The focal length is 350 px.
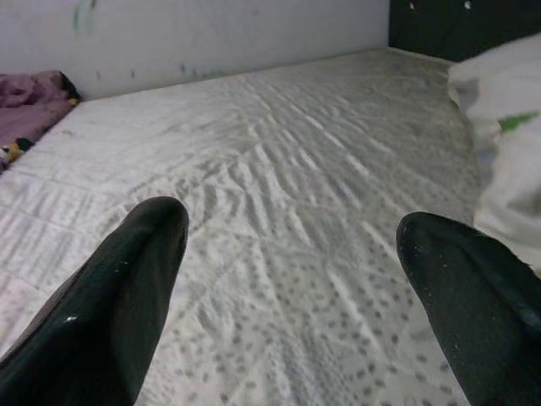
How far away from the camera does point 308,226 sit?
458 millimetres

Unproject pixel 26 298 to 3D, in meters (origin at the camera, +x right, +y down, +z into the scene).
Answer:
(-0.295, 0.112, 0.409)

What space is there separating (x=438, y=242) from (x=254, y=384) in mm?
253

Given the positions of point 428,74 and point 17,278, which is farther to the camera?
point 428,74

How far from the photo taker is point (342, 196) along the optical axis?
0.508 m

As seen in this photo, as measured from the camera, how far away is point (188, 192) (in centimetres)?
57.6

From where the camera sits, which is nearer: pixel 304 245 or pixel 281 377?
pixel 281 377

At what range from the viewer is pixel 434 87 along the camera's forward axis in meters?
0.891

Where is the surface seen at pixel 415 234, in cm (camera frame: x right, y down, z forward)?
(3.9, 0.8, 9.4)

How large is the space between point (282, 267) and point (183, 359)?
14.3cm

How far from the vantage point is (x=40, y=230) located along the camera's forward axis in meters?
0.534

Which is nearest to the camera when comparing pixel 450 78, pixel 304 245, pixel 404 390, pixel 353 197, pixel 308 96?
pixel 404 390

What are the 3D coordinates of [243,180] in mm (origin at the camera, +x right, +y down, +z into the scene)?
(-52, -40, 588)

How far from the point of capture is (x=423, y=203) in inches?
18.46

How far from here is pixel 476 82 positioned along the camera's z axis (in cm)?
58.7

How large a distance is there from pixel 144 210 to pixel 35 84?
1.315m

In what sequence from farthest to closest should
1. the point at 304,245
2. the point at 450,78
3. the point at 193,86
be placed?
the point at 193,86 > the point at 450,78 > the point at 304,245

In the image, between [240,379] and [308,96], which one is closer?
[240,379]

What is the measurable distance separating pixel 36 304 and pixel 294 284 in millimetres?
300

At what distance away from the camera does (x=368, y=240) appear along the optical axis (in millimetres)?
418

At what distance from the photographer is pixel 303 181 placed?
1.835 ft

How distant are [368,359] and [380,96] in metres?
0.744

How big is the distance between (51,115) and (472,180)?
3.684 feet
